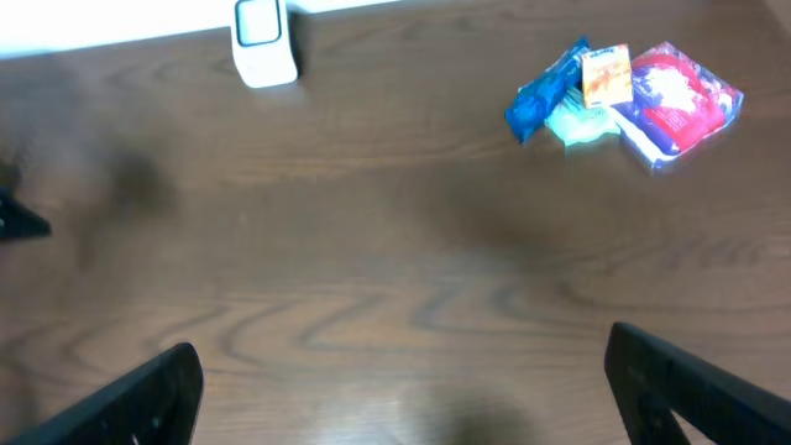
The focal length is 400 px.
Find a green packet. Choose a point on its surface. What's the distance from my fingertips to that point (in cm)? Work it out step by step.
Where the fingertips would meet: at (391, 368), depth ≈ 9.5 cm
Green packet: at (577, 124), depth ≈ 51.6 cm
Ahead = object depth - fingertip depth = 51.6 - 9.5 = 42.1 cm
Right of the fingertips ≈ 24.1 cm
Down from the fingertips ≈ -16.0 cm
Distance = √(ahead² + right² + down²) = √(42.1² + 24.1² + (-16.0)²) = 51.1 cm
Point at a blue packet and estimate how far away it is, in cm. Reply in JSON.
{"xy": [539, 97], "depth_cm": 51.9}
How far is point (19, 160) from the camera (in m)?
0.651
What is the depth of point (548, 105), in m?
0.519
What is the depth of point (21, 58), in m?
0.756
